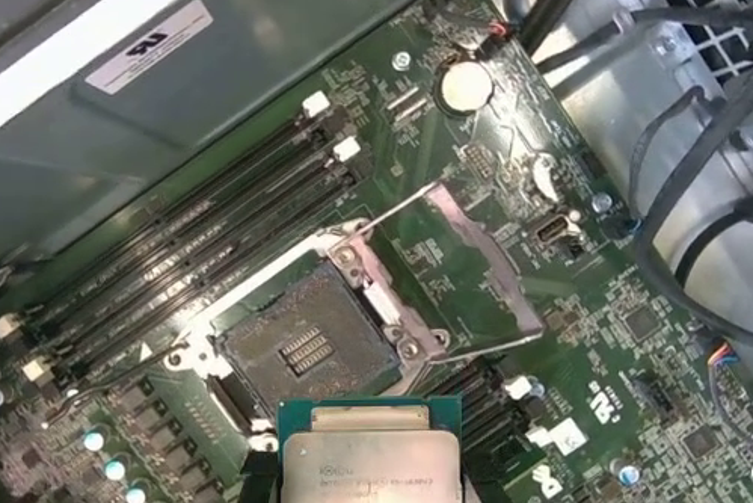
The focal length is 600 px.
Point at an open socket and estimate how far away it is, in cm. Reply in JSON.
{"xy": [308, 351], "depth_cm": 24.8}
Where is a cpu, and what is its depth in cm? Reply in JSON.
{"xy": [367, 494], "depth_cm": 13.6}
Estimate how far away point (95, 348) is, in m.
0.247
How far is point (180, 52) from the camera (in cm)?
14.6
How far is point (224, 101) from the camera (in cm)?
21.0
